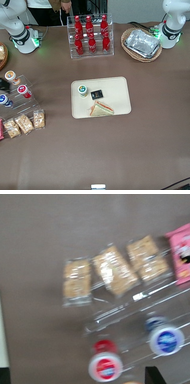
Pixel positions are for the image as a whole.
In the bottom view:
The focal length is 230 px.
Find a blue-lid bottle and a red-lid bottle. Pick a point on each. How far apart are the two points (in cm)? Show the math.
Blue-lid bottle: pixel (165, 340), depth ≈ 41.9 cm
Red-lid bottle: pixel (105, 365), depth ≈ 43.0 cm
Difference across the image ≈ 12.0 cm
Depth difference = 43.0 - 41.9 = 1.1 cm
Distance = sqrt(difference across the image^2 + depth difference^2) = sqrt(12.0^2 + 1.1^2) = 12.1 cm
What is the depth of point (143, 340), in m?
0.597
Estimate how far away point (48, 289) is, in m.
0.584
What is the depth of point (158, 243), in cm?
55.6
